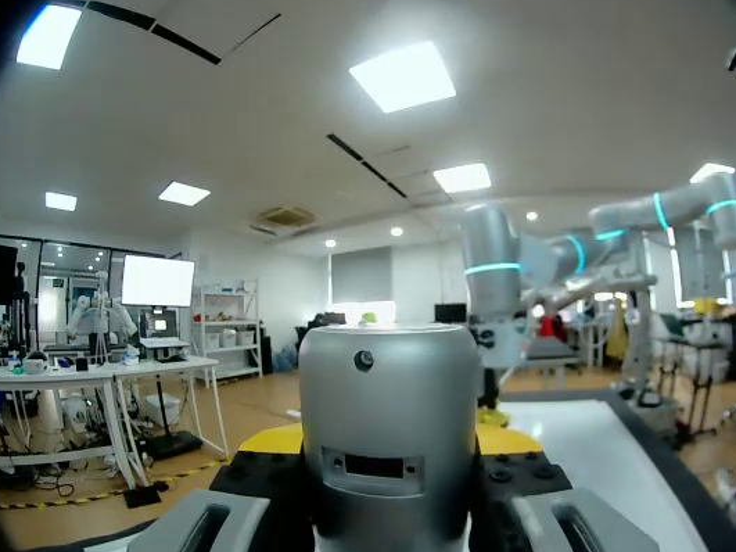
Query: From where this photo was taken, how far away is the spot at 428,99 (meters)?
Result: 1.890 m
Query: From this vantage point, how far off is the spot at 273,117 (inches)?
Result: 84.4 in
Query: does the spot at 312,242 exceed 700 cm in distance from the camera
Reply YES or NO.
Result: NO
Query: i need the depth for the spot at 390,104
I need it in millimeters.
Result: 1972 mm
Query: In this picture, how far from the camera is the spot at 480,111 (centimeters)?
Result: 206.8 cm
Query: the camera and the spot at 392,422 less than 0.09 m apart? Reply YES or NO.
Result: YES
